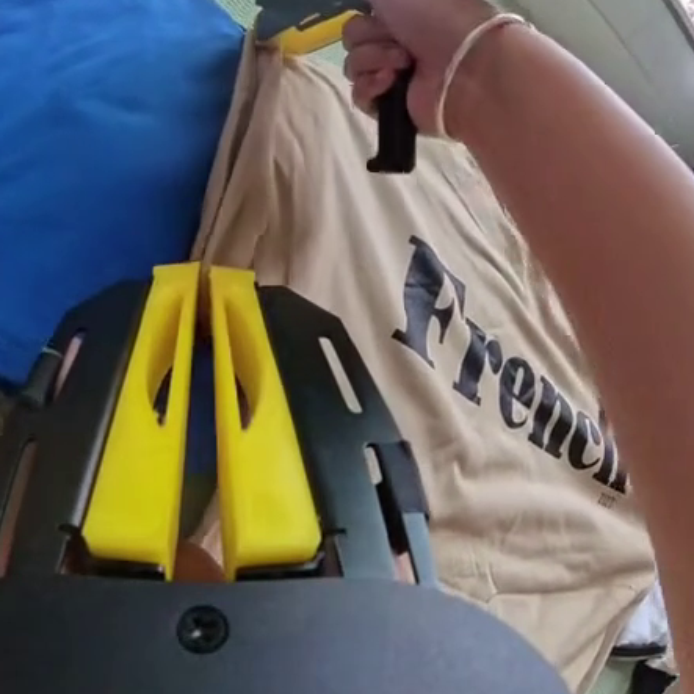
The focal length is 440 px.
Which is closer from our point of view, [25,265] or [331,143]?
[25,265]

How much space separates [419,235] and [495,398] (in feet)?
0.743

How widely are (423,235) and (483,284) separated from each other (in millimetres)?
128

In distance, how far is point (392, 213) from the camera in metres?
0.483

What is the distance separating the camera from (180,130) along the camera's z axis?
1.003 ft

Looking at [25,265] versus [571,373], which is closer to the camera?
[25,265]

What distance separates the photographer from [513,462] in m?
0.569

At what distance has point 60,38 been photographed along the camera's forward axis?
23.7 cm

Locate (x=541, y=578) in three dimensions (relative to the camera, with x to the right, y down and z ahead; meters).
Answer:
(0.298, 0.330, 0.584)

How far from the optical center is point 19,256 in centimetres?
19.9

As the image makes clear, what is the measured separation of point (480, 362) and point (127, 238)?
0.439m

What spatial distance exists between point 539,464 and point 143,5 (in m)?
0.739

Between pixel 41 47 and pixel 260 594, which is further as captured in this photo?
pixel 41 47

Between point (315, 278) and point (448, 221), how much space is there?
0.890 ft

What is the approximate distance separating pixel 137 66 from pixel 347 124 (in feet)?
0.782

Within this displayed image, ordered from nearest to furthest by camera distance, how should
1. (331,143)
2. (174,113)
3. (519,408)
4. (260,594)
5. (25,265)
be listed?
(260,594), (25,265), (174,113), (331,143), (519,408)

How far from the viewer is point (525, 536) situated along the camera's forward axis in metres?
0.569

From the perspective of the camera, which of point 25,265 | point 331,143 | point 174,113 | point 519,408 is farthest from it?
point 519,408

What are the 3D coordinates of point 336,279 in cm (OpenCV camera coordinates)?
(-0.9, -6.1, 40.4)

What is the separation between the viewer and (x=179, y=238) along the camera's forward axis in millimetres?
283

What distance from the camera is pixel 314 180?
15.38 inches

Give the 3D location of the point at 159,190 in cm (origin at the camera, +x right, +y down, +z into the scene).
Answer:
(-12.8, -11.0, 27.6)

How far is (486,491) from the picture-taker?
521 mm
